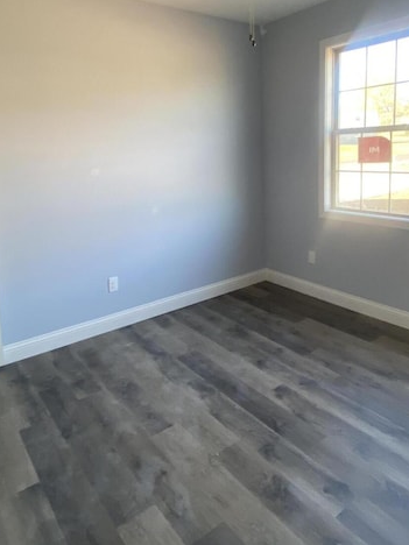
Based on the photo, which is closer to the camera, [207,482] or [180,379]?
[207,482]

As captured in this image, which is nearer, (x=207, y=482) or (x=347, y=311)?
(x=207, y=482)

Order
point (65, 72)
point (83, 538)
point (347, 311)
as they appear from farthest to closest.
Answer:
point (347, 311) > point (65, 72) > point (83, 538)

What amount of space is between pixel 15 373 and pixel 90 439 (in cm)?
98

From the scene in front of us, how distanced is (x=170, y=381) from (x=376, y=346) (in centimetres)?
154

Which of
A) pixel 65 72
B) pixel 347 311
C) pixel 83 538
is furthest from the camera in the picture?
pixel 347 311

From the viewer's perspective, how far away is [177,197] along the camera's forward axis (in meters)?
3.67

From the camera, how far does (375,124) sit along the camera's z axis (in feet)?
10.5

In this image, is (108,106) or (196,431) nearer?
(196,431)

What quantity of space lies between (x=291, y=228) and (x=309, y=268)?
0.44 meters

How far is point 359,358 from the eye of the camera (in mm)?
2972

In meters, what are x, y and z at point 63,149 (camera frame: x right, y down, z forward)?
(-1.05, -0.94, 2.97)

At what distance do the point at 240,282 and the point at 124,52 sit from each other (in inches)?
98.0

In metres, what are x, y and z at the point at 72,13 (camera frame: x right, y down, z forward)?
(-0.97, -1.92, 2.75)

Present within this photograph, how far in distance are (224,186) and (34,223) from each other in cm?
181

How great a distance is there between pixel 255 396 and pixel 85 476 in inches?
40.5

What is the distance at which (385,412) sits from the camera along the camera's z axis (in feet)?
7.94

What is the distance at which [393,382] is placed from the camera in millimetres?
2681

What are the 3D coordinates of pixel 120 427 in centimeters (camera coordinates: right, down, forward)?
(-45, 82, 243)

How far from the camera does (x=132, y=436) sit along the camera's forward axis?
7.74 ft

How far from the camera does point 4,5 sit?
8.23ft

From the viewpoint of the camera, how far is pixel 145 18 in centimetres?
306

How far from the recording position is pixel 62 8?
270 cm
